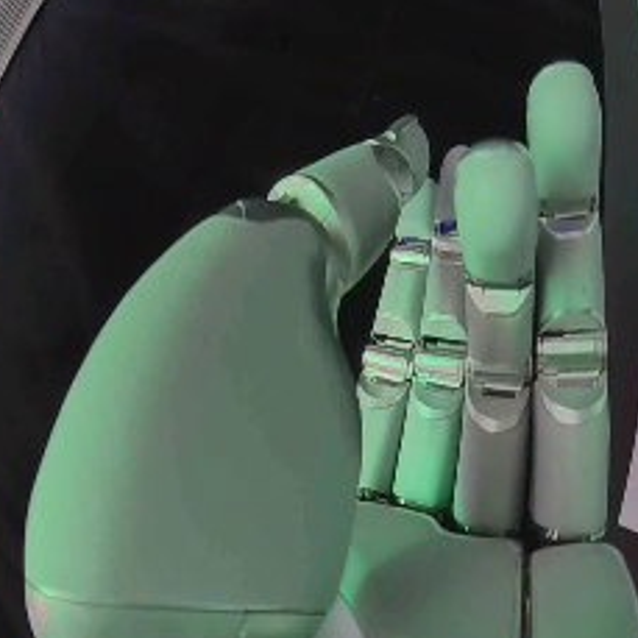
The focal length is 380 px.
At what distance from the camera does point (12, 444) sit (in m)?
0.654

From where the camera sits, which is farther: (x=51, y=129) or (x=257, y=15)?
(x=51, y=129)

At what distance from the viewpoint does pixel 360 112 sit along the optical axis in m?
0.528

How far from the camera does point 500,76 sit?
471 mm

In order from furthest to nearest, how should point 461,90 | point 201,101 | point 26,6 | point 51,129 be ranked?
point 26,6
point 51,129
point 201,101
point 461,90

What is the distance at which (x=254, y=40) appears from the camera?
61.3 cm

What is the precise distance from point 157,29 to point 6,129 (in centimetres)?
61.6

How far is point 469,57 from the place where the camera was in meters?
0.488

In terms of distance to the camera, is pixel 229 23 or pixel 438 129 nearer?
pixel 438 129

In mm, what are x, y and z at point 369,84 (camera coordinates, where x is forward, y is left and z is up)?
(531, -77, 286)

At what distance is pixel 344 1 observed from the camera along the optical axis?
1.869 ft

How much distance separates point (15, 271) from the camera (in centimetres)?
72.0

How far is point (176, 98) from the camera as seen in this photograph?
0.645 m

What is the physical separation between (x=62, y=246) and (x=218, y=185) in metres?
0.391

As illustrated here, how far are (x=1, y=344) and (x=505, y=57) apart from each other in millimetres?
1116

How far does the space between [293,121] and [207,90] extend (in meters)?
0.197

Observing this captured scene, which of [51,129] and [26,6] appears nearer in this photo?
[51,129]

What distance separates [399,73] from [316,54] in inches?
5.83

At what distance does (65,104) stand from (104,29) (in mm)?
195

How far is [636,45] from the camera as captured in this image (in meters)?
0.243

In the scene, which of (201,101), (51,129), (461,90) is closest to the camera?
(461,90)

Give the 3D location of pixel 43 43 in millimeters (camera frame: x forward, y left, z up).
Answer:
(899, 907, 700)

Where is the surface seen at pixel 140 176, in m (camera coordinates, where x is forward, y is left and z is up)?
(0.637, 0.333, 0.207)
